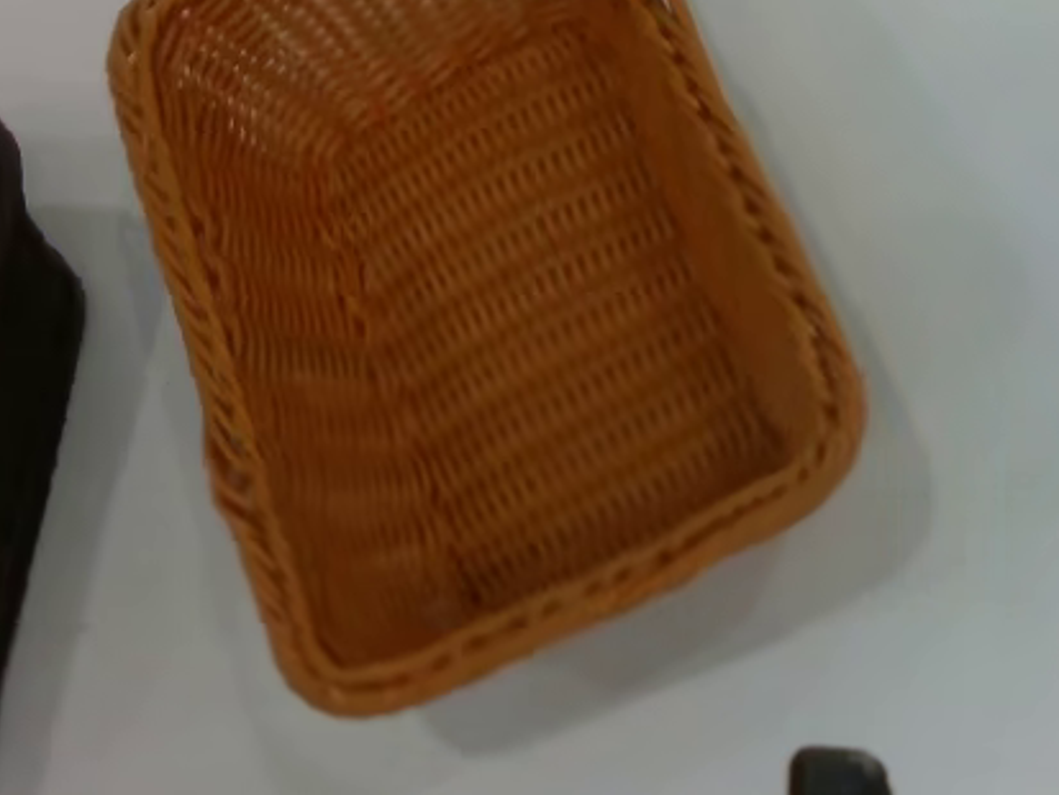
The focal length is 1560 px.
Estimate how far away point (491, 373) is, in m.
0.585
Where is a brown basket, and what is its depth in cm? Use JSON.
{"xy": [524, 365], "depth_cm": 58.2}
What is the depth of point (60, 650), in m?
0.603
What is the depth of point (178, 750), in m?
0.574
